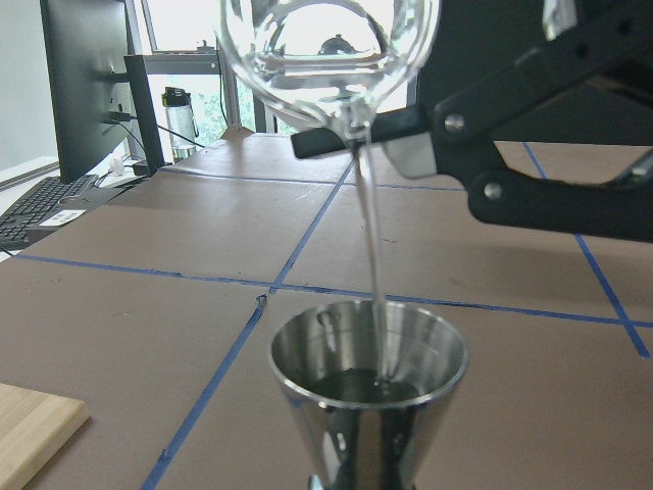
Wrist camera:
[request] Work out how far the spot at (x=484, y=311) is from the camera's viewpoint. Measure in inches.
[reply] Approximately 21.1 inches.
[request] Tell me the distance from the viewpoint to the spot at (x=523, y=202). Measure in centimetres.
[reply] Approximately 12.9 centimetres.
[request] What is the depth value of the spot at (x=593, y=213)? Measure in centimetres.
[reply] Approximately 12.5 centimetres.
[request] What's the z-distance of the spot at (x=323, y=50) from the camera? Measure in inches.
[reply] Approximately 5.1 inches.
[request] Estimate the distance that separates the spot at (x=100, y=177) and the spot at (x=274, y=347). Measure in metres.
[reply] Approximately 1.238 metres.
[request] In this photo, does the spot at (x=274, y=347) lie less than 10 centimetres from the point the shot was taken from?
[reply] Nope.
